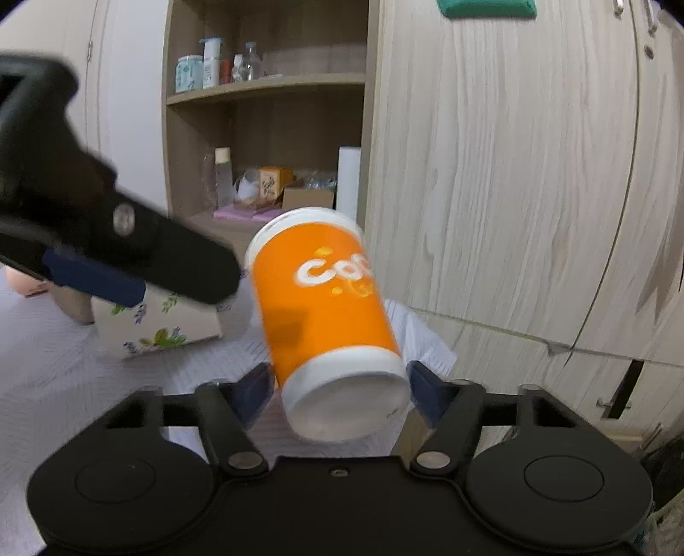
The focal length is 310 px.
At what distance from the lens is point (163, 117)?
0.563 m

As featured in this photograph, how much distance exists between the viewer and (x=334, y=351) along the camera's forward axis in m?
0.120

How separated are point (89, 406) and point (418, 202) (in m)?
0.436

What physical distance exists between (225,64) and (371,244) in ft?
1.756

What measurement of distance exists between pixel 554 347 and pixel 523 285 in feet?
0.441

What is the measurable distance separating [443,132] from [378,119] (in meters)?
0.091

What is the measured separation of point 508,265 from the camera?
16.34 inches

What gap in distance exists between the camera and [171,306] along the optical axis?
176 mm

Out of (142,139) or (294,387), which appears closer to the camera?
(294,387)

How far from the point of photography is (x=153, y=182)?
3.618 feet

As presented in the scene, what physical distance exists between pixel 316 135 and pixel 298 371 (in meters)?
0.773

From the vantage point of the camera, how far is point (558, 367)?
0.452 m

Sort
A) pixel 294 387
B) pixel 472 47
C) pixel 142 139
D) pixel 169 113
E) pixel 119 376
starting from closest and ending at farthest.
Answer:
pixel 294 387
pixel 119 376
pixel 472 47
pixel 169 113
pixel 142 139

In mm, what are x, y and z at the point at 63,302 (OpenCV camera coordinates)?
(-235, 4, 200)

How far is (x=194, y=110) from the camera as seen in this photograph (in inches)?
24.79

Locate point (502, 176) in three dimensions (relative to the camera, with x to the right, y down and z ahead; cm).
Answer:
(22.1, -16.1, 36.2)

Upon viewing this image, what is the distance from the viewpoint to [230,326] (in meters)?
0.228

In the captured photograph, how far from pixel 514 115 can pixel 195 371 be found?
0.446 m

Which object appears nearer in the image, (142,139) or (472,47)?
(472,47)

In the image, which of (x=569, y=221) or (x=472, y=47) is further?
(x=569, y=221)

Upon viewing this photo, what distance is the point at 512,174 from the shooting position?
1.167 feet

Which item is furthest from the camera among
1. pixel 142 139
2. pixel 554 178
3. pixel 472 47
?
pixel 142 139

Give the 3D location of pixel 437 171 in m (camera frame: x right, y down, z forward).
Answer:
(0.137, -0.171, 0.394)
